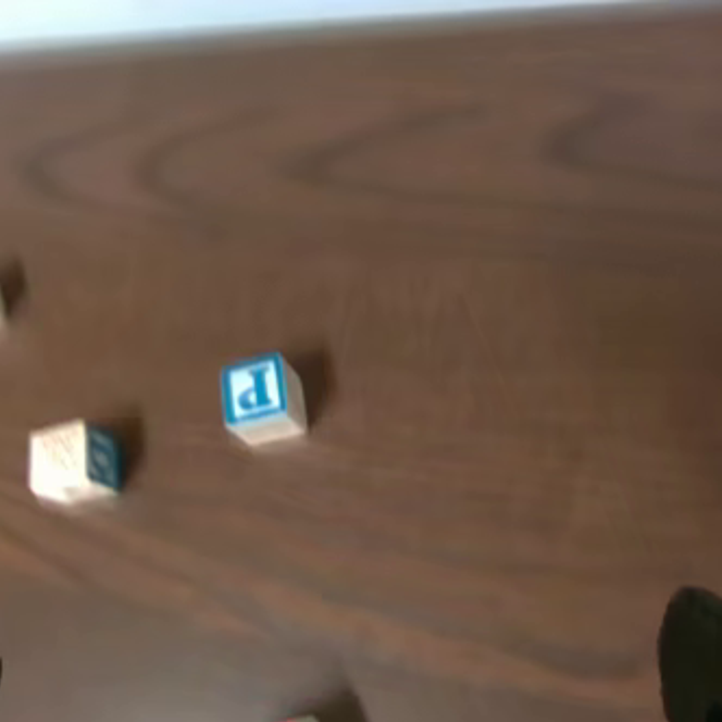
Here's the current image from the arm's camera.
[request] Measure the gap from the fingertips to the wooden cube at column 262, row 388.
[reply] Looks like 8.8 in.
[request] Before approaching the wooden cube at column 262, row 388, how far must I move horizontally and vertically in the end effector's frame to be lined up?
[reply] It's 1.0 in left and 2.3 in down.
